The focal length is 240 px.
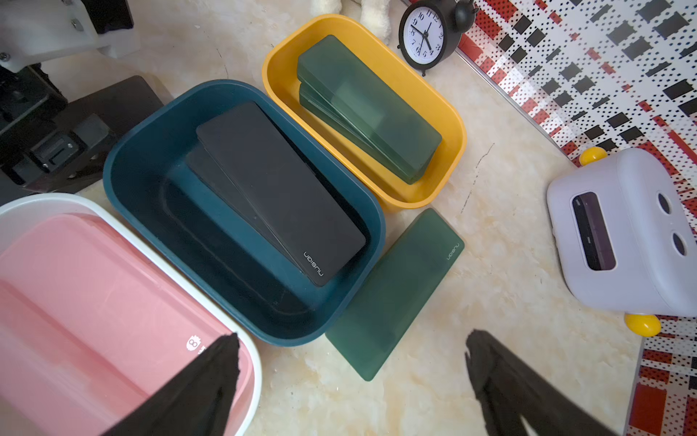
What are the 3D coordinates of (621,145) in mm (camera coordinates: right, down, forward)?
(482, -114, 433)

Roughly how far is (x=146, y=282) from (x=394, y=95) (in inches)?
12.91

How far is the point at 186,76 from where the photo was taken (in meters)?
0.318

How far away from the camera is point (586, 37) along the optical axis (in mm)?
378

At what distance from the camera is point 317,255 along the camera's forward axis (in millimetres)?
245

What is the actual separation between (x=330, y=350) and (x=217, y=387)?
213 millimetres

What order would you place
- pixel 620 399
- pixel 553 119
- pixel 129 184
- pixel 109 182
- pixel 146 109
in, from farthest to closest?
1. pixel 553 119
2. pixel 620 399
3. pixel 146 109
4. pixel 129 184
5. pixel 109 182

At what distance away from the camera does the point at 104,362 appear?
7.43 inches

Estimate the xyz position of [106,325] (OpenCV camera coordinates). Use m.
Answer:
(-0.197, 0.083, 0.197)

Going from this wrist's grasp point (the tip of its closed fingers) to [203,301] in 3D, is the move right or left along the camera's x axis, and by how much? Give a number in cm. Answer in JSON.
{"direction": "left", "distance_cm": 12.0}

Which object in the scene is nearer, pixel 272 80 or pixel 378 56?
pixel 272 80

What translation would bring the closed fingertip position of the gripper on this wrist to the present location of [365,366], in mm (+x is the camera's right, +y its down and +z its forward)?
(14, 99, 162)

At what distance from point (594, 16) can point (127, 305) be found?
2.173 ft

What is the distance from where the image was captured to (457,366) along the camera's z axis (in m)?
0.306

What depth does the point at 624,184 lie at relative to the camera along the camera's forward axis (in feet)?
1.023

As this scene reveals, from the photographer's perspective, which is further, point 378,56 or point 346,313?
point 378,56

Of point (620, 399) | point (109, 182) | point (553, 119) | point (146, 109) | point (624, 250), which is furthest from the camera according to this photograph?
point (553, 119)

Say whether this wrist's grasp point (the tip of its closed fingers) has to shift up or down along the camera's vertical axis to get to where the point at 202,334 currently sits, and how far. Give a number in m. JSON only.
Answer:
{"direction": "down", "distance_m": 0.046}

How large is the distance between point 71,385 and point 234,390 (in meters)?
0.186

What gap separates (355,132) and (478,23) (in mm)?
356

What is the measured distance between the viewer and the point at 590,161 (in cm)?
37.9

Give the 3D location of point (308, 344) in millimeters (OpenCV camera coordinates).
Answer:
(-47, 135, 271)

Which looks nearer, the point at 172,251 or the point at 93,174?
the point at 172,251

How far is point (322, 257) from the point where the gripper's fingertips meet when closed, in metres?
0.154

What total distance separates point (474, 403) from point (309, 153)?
344 millimetres

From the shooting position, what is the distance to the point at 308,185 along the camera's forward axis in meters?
0.261

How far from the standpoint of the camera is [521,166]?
0.425 meters
